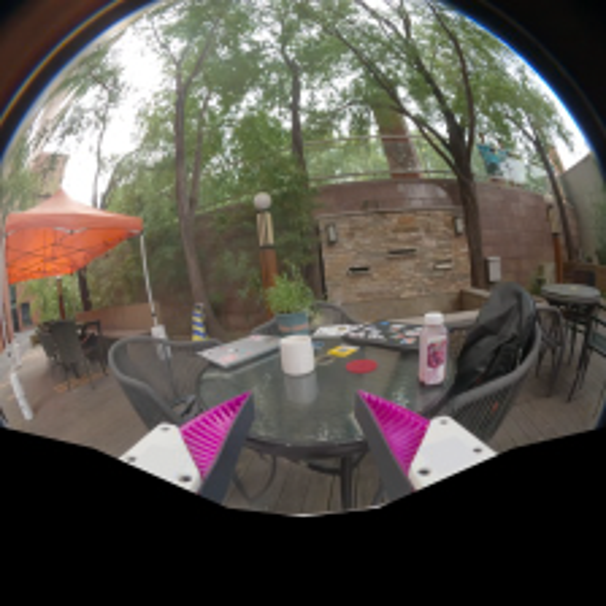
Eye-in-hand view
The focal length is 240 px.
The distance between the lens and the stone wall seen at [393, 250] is 325.4 cm.
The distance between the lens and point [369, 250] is 331.7 cm.
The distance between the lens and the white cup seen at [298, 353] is 62.9 cm.
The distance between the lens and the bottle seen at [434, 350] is 46.4 cm.
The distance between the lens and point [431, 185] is 296.9 cm.
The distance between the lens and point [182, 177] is 307.2 cm.
